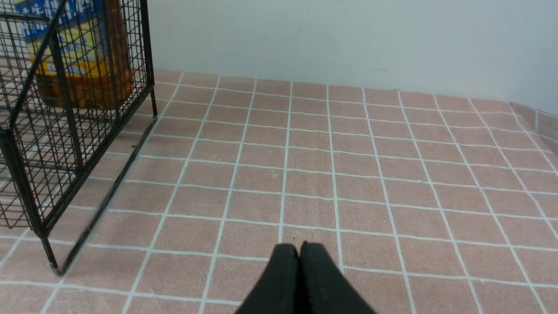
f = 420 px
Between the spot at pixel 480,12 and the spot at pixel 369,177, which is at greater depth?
spot at pixel 480,12
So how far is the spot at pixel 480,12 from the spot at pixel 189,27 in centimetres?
36.3
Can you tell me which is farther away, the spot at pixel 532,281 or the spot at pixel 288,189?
spot at pixel 288,189
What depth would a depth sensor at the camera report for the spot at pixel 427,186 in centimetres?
41.5
